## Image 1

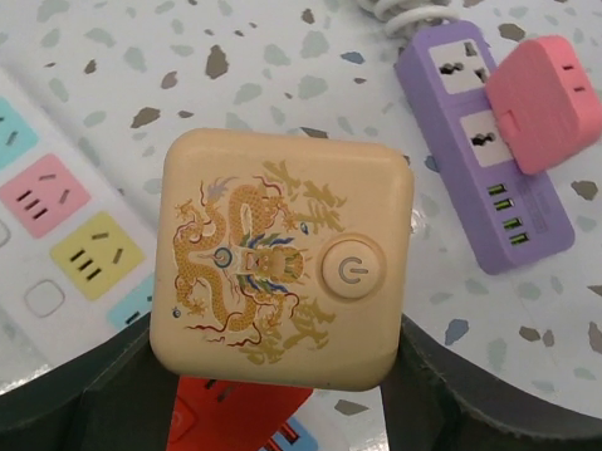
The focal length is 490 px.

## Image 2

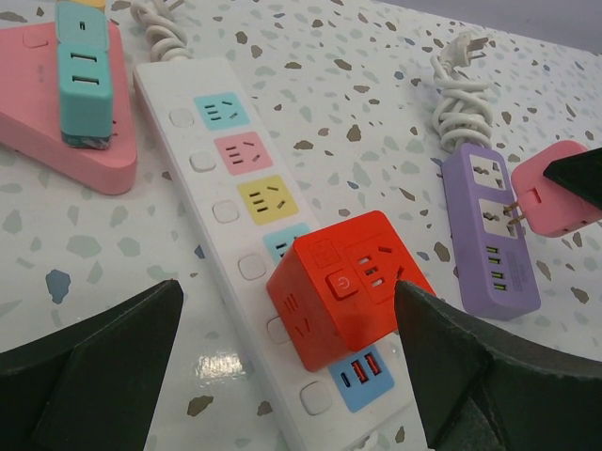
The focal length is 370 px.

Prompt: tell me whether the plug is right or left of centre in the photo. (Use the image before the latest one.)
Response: left

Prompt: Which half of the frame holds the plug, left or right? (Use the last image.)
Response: right

